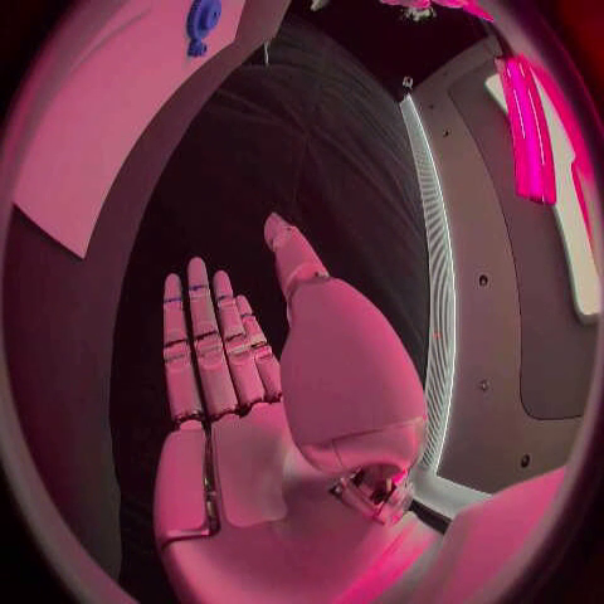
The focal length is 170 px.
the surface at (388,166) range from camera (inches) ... 44.4
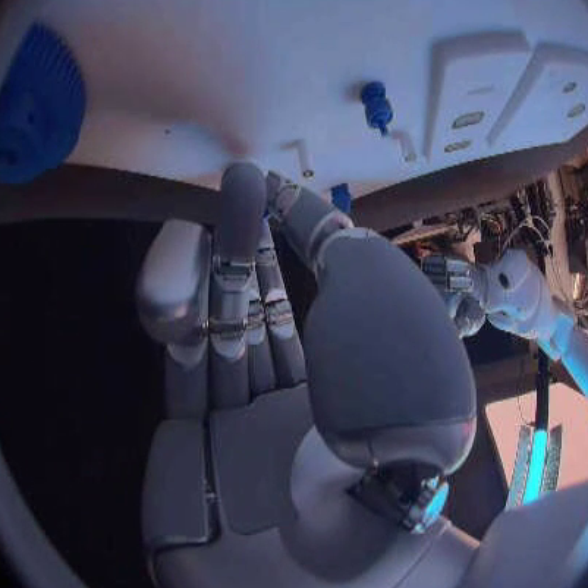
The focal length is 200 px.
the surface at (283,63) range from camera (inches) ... 2.2
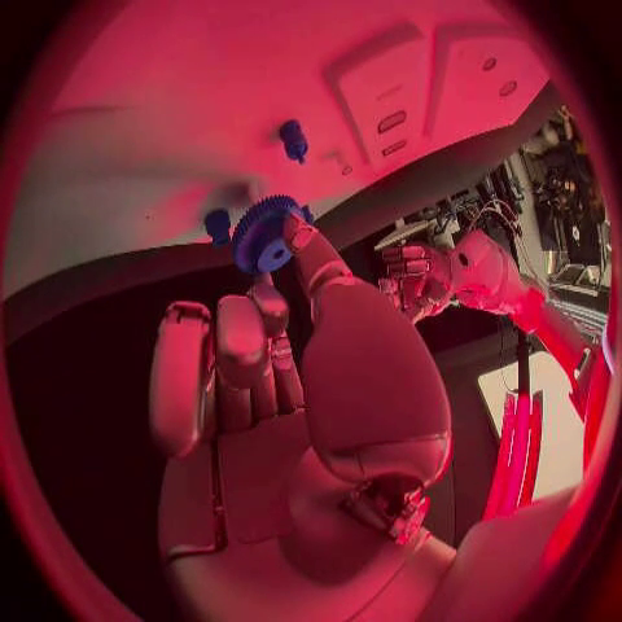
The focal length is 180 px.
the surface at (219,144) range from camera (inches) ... 2.9
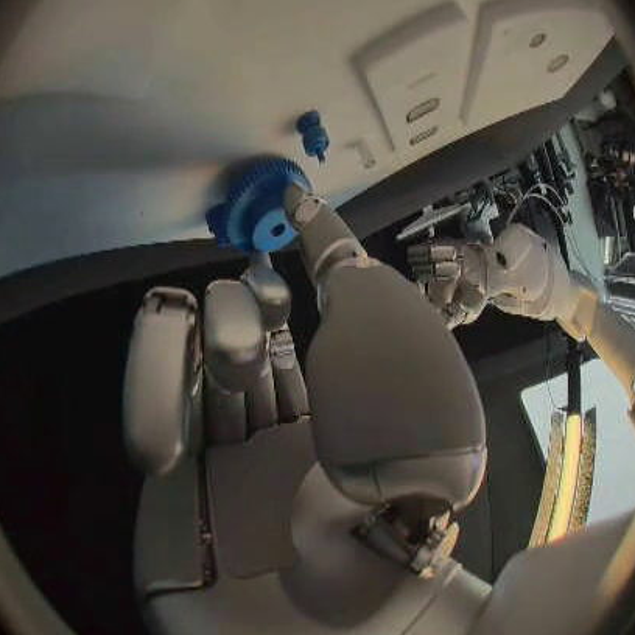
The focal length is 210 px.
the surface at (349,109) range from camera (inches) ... 3.7
